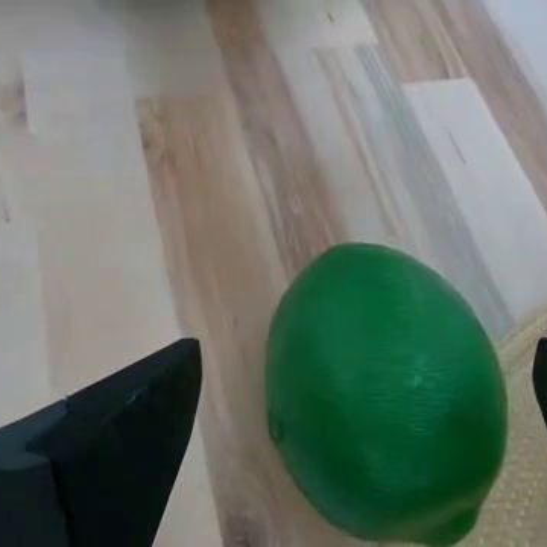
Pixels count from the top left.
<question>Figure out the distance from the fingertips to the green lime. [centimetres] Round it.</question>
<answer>2</answer>
